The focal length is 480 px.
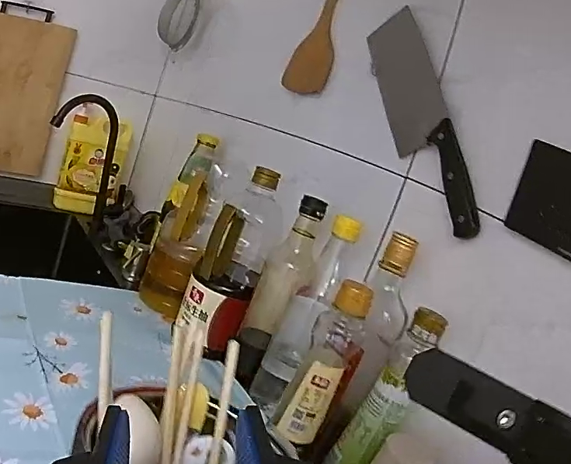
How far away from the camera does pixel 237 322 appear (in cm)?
60.4

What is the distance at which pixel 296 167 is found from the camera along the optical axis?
679 millimetres

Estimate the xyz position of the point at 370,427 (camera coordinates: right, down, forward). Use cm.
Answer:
(8.7, 18.3, 43.0)

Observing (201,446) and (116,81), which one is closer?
(201,446)

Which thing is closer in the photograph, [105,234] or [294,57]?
[294,57]

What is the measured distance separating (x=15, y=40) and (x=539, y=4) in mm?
976

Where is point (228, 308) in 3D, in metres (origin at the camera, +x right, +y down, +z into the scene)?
(-0.071, 0.096, 0.599)

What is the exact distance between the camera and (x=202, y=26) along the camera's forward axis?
998mm

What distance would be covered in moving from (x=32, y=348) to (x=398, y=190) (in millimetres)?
450

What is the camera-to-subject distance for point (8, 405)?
1.203 feet

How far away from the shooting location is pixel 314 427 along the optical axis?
0.45 metres

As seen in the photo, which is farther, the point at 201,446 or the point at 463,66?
the point at 463,66

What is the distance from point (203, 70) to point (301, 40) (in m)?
0.31

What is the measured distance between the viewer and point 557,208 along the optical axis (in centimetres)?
38.3

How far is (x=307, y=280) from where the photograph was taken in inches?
22.01

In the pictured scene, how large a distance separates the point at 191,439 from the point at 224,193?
19.02 inches

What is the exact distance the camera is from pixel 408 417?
1.514ft

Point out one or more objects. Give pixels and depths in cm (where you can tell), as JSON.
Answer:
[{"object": "black tap", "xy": [113, 134], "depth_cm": 95.2}, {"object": "white spoon", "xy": [141, 435]}, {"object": "cleaver", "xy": [416, 92], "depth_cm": 51.7}]
